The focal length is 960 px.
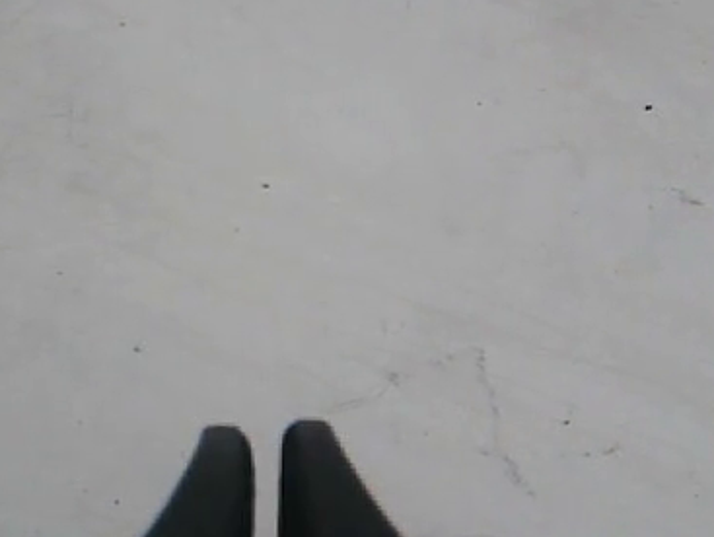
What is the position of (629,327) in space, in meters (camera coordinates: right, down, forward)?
(0.092, 0.020, 0.337)

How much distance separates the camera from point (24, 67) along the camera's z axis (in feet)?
1.124

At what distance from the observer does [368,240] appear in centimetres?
33.7

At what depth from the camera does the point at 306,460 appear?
0.108 m

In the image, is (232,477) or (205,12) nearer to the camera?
(232,477)

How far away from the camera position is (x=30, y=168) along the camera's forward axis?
1.085ft

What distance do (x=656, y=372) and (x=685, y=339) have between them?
0.016 metres

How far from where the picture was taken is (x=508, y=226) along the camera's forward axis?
0.344 meters

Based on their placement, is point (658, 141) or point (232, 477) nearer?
point (232, 477)

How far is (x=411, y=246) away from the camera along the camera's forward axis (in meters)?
0.338

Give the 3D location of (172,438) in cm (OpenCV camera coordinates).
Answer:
(-6.0, 5.5, 30.8)

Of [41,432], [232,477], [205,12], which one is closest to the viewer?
[232,477]

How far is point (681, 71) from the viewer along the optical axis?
37.1cm

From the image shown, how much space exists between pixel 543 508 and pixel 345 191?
0.406 feet

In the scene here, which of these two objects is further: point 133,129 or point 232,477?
point 133,129

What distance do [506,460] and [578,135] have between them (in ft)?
0.399

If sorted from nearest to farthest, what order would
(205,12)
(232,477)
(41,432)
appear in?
1. (232,477)
2. (41,432)
3. (205,12)

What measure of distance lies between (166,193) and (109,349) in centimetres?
5.9

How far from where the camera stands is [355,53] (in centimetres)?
35.9

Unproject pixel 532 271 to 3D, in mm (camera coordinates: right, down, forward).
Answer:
(60, 1, 339)

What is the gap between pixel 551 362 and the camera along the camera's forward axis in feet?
1.084

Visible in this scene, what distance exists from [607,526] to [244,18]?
21.8 cm

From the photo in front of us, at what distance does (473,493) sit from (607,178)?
12.3 centimetres
